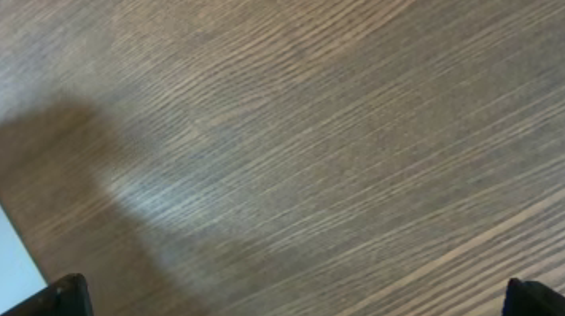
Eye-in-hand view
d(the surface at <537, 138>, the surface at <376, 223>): 9.3 cm.
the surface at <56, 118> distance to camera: 32.5 cm.
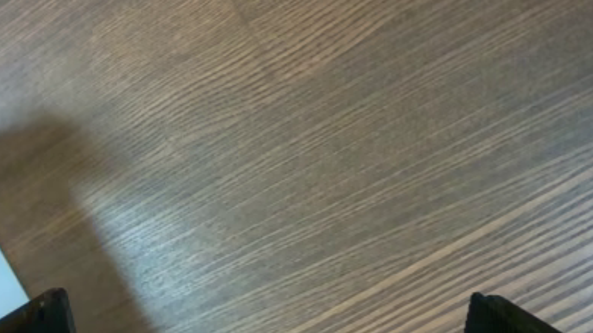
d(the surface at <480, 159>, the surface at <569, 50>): 7.3 cm.
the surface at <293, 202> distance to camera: 28.4 cm.
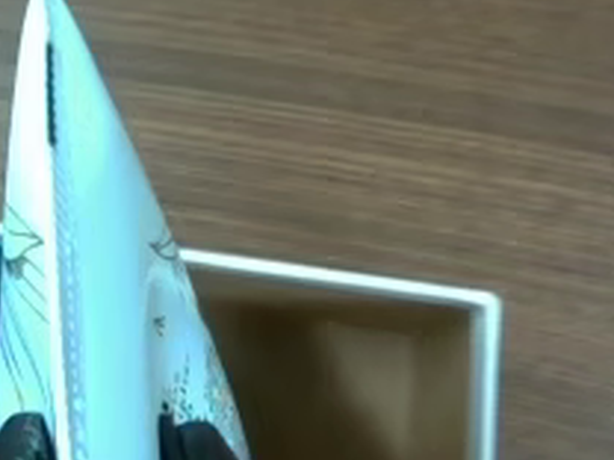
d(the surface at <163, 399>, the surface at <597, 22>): 26.8 cm.
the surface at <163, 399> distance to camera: 9.8 cm.
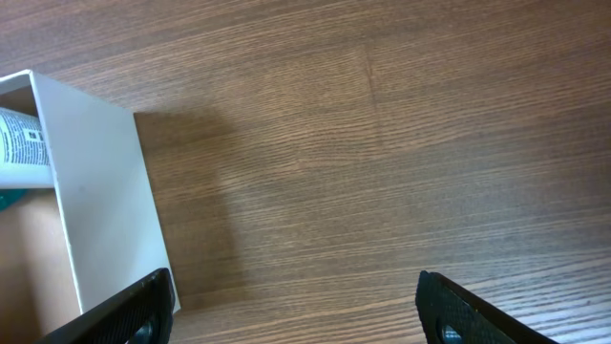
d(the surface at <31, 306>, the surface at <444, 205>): 38.2 cm.
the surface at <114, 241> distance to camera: 21.3 cm.
